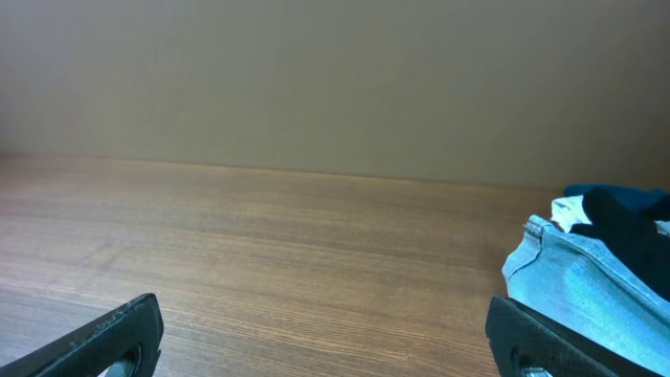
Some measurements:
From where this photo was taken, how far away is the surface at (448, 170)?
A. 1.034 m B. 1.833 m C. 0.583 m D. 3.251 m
C.
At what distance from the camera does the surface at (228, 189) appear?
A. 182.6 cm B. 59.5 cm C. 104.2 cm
B.
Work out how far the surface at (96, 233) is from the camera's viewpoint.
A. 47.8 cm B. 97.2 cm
A.
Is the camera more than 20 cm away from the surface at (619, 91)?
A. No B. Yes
B.
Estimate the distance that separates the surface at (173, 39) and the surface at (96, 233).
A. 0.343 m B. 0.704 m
A.
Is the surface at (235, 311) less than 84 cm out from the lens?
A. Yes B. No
A.
